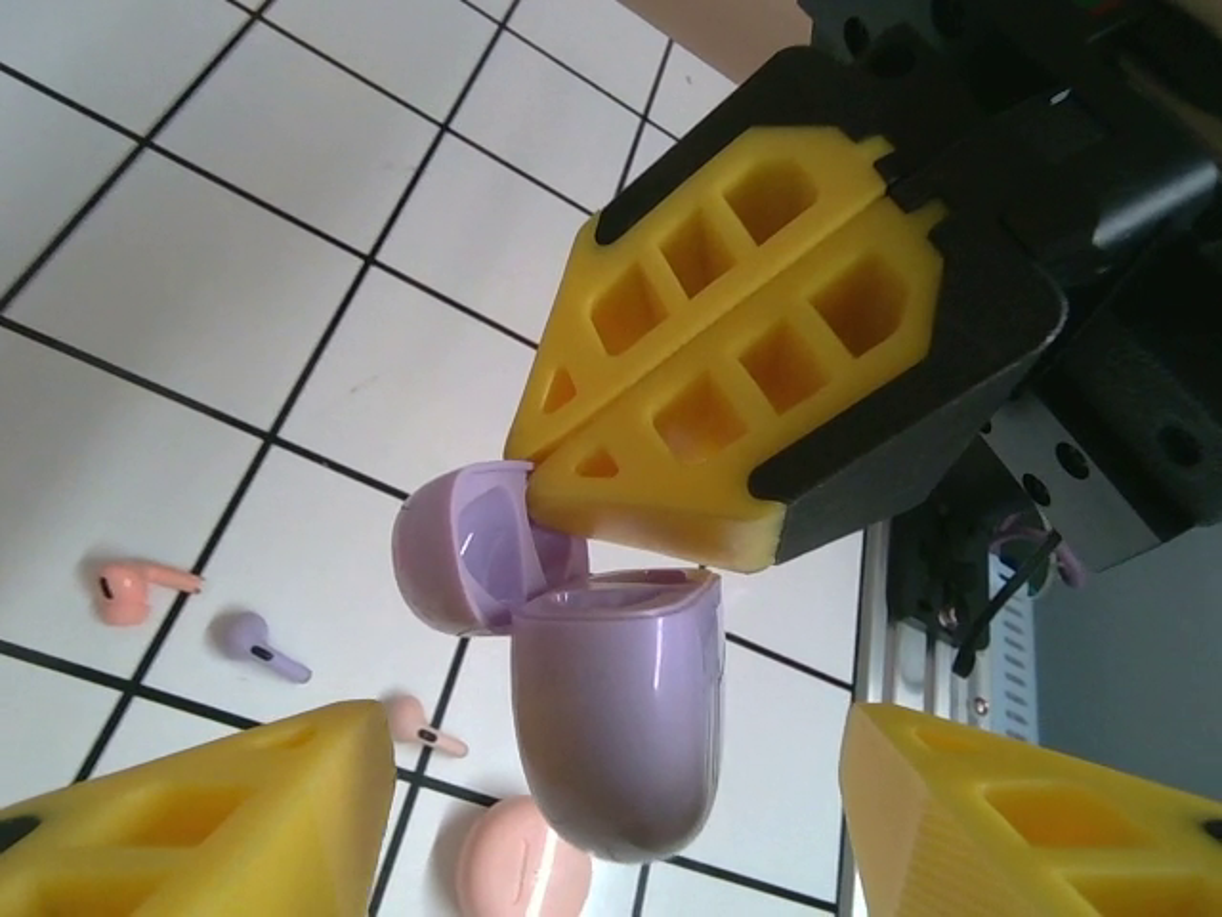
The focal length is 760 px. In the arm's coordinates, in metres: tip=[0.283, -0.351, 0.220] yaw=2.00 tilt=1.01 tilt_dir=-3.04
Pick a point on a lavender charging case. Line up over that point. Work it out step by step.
Lavender charging case: at (617, 650)
Spot straight below the gripper: (618, 737)
Gap right in the picture: about -0.010 m
Gap up in the picture: about 0.006 m
Picture right, in the arm's axes = (cos(yaw), sin(yaw)) = (cos(2.00), sin(2.00)) = (-0.416, 0.909)
Picture up, in the arm's axes = (-sin(yaw), cos(yaw)) = (-0.909, -0.416)
Move = gap right * picture right + gap up * picture up = -0.010 * (-0.416, 0.909) + 0.006 * (-0.909, -0.416) = (-0.001, -0.012) m
Goal = tip + move = (0.283, -0.351) + (-0.001, -0.012) = (0.282, -0.363) m
Length of the move = sqrt((-0.001)^2 + (-0.012)^2) = 0.012 m
Lined up before the move (within 0.02 m)? 0.012 < 0.02, so yes
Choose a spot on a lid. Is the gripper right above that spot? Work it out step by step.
Lid: at (472, 558)
Spot straight below the gripper: (618, 737)
Gap right in the picture: about -0.023 m
Gap up in the picture: about 0.017 m
Picture right, in the arm's axes = (cos(yaw), sin(yaw)) = (cos(2.00), sin(2.00)) = (-0.416, 0.909)
Picture up, in the arm's axes = (-sin(yaw), cos(yaw)) = (-0.909, -0.416)
Move = gap right * picture right + gap up * picture up = -0.023 * (-0.416, 0.909) + 0.017 * (-0.909, -0.416) = (-0.006, -0.028) m
Goal = tip + move = (0.283, -0.351) + (-0.006, -0.028) = (0.277, -0.379) m
Length of the move = sqrt((-0.006)^2 + (-0.028)^2) = 0.029 m
Lined up (within 0.02 m)? 0.029 >= 0.02, so no
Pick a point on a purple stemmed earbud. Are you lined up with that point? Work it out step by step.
Purple stemmed earbud: at (243, 635)
Spot straight below the gripper: (618, 737)
Gap right in the picture: about -0.041 m
Gap up in the picture: about 0.053 m
Picture right, in the arm's axes = (cos(yaw), sin(yaw)) = (cos(2.00), sin(2.00)) = (-0.416, 0.909)
Picture up, in the arm's axes = (-sin(yaw), cos(yaw)) = (-0.909, -0.416)
Move = gap right * picture right + gap up * picture up = -0.041 * (-0.416, 0.909) + 0.053 * (-0.909, -0.416) = (-0.031, -0.059) m
Goal = tip + move = (0.283, -0.351) + (-0.031, -0.059) = (0.252, -0.410) m
Length of the move = sqrt((-0.031)^2 + (-0.059)^2) = 0.067 m
Lined up (within 0.02 m)? 0.067 >= 0.02, so no
